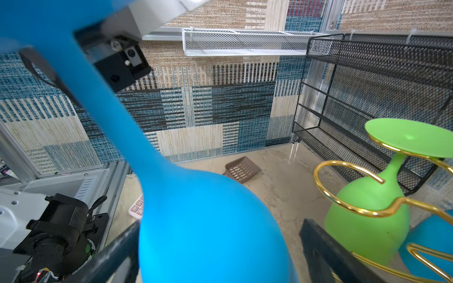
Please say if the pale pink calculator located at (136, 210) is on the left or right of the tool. left
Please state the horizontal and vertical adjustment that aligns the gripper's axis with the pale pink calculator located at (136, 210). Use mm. 230 mm to the left / 261 mm down
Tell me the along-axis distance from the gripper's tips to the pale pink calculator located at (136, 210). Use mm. approx. 239 mm
